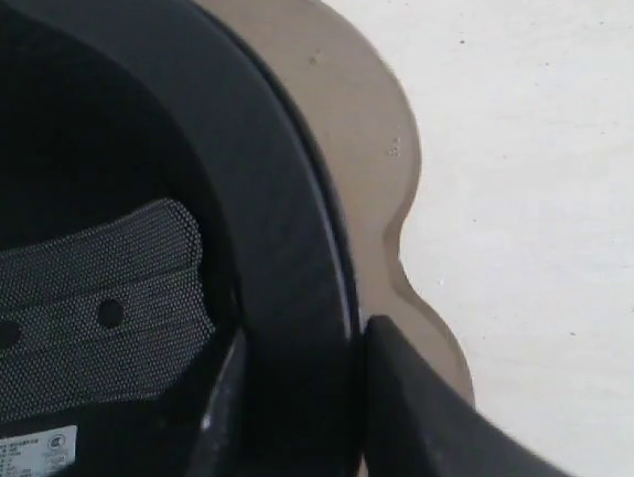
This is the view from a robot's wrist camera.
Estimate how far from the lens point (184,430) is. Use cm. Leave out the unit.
7.6
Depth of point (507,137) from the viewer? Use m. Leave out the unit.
0.237
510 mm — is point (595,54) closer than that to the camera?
Yes
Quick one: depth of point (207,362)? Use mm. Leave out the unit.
96
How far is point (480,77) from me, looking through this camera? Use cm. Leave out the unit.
24.3
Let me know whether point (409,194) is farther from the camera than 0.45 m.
No
